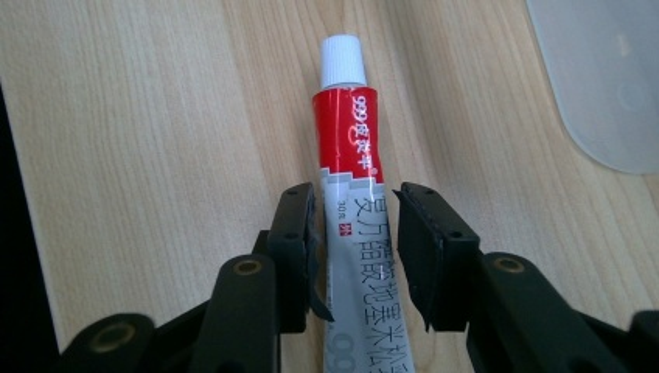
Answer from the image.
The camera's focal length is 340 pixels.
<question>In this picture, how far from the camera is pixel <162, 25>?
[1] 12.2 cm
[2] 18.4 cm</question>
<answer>1</answer>
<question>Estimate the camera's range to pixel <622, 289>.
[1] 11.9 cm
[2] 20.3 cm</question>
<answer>1</answer>
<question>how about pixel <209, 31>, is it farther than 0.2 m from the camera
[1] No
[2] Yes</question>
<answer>1</answer>
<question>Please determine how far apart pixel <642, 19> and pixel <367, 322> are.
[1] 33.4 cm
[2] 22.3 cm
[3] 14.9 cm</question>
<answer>3</answer>
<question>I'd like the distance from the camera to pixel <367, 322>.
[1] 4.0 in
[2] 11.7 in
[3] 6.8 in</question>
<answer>1</answer>
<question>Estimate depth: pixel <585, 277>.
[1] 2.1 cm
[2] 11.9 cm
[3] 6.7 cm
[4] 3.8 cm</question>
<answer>2</answer>
